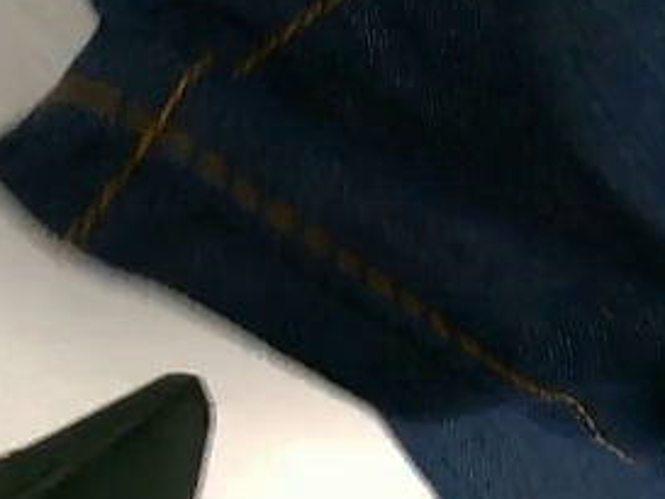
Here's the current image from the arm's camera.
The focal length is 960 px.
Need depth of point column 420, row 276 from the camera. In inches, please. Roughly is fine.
It's about 6 in away.
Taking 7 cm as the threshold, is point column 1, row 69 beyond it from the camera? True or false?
true
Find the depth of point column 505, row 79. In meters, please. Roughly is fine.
Roughly 0.15 m from the viewpoint.
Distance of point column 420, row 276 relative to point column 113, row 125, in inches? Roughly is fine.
Roughly 2 in in a straight line.
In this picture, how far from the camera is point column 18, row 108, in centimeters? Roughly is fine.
16 cm.
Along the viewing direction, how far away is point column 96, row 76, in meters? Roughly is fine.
That's 0.14 m.
